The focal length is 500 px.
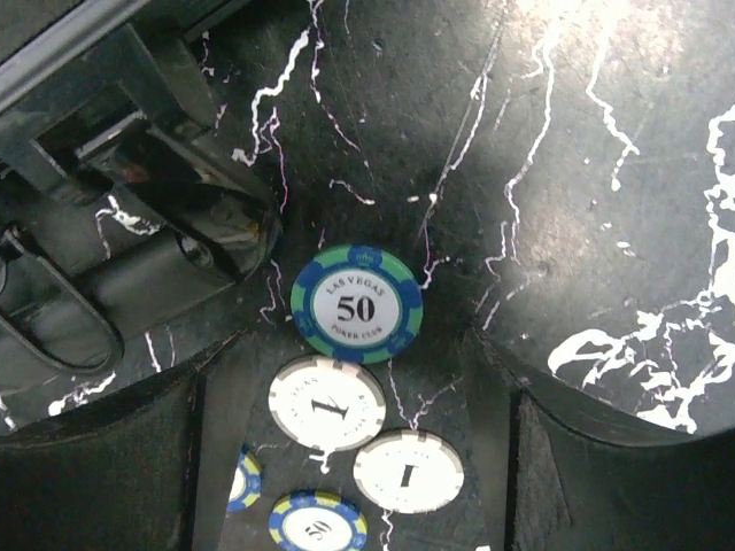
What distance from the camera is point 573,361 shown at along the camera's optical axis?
6.06 inches

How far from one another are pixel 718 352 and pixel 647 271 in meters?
0.038

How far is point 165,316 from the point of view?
0.143 metres

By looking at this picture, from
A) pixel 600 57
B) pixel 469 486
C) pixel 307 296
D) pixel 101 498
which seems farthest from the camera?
pixel 469 486

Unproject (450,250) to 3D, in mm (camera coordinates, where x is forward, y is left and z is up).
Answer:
(142, -24, 7)

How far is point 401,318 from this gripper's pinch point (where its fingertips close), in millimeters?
15

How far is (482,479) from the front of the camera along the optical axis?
120 millimetres

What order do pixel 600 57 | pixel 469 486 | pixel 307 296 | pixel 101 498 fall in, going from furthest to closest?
pixel 469 486, pixel 307 296, pixel 600 57, pixel 101 498

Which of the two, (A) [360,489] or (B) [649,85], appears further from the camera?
(A) [360,489]

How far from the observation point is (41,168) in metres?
0.091

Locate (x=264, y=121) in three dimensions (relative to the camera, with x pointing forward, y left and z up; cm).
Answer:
(13.1, 2.7, 4.0)

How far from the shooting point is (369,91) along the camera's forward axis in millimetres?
125

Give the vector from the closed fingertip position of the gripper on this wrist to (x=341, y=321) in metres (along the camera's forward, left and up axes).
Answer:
(0.005, 0.005, 0.005)

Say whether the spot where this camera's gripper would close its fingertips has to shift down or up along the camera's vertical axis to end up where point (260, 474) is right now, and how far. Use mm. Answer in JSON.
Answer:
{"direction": "down", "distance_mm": 57}

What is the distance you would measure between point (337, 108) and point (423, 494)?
13.9 centimetres

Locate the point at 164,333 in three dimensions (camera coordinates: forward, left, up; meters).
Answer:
(0.166, 0.067, -0.019)

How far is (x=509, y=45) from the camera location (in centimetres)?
11.7

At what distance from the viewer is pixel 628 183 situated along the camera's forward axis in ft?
0.420

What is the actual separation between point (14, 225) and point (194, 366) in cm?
5.7

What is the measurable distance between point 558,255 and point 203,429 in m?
0.102

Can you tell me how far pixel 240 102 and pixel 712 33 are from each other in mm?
114

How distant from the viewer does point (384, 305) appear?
5.93 inches

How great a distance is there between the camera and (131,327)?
0.140m

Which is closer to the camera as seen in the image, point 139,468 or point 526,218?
point 139,468

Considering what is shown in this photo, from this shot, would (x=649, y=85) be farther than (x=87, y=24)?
Yes

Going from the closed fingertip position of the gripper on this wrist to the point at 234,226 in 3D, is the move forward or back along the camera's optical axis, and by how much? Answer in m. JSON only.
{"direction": "back", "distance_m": 0.029}
